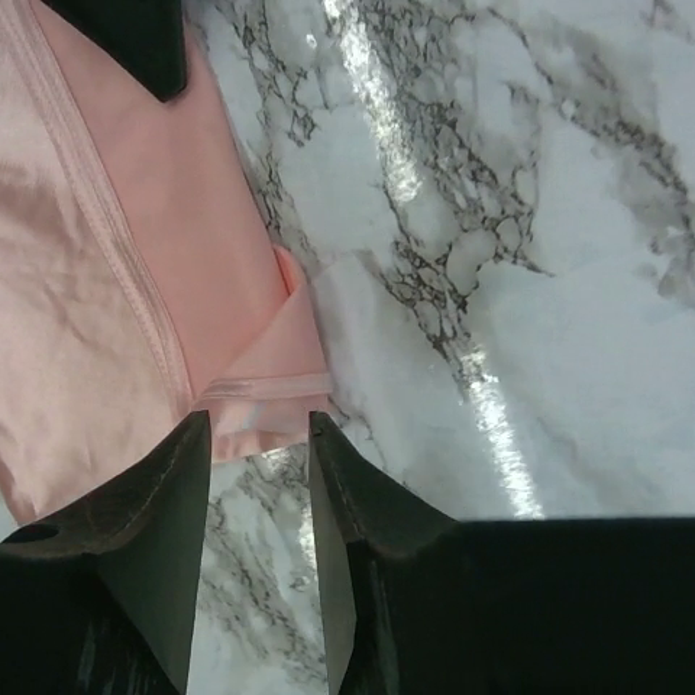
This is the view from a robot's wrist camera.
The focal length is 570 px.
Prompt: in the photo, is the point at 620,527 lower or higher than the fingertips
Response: lower

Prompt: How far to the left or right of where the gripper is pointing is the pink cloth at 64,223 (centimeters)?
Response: left: 9.1 cm

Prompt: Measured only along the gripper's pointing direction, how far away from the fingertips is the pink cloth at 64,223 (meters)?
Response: 0.128 m

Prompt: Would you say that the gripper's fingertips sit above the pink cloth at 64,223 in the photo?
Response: no

